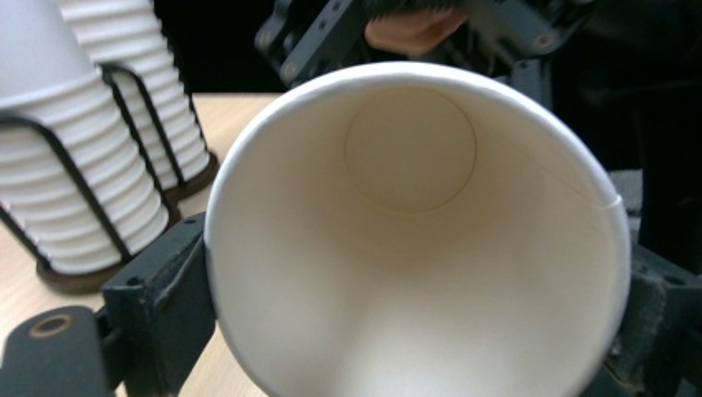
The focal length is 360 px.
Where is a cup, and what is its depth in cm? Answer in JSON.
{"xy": [414, 248], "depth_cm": 11.8}
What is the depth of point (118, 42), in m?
0.266
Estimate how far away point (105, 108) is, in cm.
23.0
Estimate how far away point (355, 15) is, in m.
0.137
